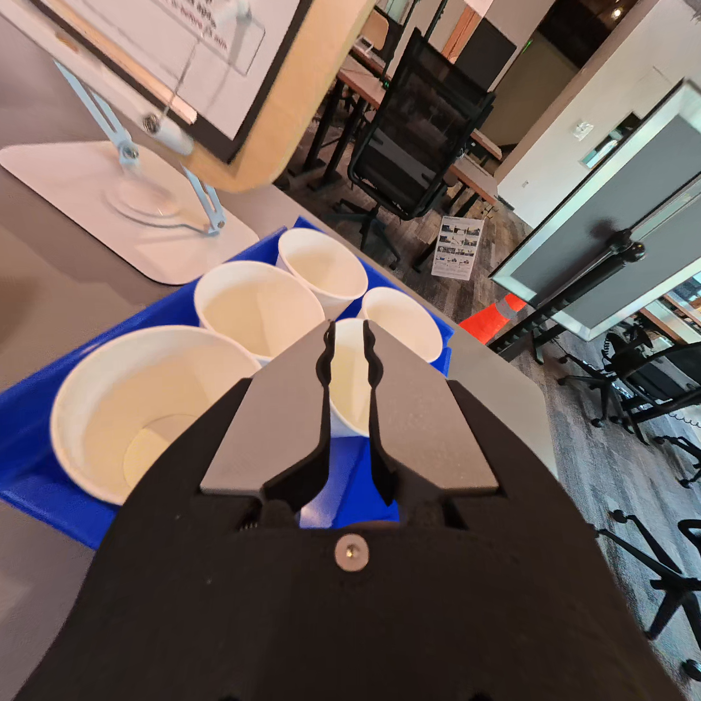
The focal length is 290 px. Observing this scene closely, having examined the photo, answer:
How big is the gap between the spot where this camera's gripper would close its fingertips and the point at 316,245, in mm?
168

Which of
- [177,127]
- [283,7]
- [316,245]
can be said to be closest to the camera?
[283,7]

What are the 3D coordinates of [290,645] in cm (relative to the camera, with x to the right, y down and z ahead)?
(-0.8, 4.0, 4.0)

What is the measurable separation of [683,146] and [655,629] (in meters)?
1.94

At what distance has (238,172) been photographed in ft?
0.70

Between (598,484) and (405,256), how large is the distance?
2.03m

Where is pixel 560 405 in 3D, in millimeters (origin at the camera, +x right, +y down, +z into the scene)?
(1576, 415, 2205)

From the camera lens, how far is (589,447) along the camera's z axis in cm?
206.6

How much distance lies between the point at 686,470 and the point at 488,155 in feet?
12.09

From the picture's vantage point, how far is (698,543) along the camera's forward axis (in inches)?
50.72

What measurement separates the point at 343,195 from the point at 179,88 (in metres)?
2.54

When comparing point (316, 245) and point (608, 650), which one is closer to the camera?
point (608, 650)

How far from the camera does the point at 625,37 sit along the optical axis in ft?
13.81

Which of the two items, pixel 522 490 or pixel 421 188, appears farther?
pixel 421 188

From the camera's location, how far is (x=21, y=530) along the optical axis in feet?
0.56

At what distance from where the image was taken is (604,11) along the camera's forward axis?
4765 millimetres

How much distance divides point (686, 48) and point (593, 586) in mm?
7337

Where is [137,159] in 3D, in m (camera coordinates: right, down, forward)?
(-0.275, -0.247, 0.380)

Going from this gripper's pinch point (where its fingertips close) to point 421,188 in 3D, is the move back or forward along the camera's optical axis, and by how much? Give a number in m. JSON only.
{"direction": "forward", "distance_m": 1.498}

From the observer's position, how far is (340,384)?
9.63 inches

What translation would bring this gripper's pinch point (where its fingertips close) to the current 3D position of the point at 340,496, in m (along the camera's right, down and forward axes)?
(-0.009, 0.147, 0.114)

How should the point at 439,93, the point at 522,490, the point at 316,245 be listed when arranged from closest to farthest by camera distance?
the point at 522,490 → the point at 316,245 → the point at 439,93

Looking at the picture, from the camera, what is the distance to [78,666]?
41mm

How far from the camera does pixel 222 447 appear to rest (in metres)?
0.07

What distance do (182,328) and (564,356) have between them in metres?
3.24

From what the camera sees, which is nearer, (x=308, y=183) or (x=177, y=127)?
(x=177, y=127)

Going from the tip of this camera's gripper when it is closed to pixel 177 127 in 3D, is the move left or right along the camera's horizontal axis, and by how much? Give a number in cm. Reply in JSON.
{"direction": "left", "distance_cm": 11.9}
